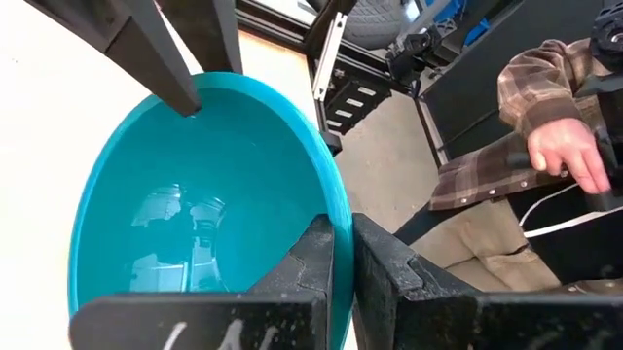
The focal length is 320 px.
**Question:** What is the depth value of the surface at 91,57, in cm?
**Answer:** 37.7 centimeters

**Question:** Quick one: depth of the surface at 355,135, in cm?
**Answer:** 188.7 centimeters

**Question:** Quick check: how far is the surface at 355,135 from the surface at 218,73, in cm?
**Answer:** 179.8 centimeters

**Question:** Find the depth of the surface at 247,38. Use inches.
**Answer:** 21.6 inches

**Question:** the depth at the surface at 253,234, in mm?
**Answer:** 152 millimeters

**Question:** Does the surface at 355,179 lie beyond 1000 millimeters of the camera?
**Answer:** Yes

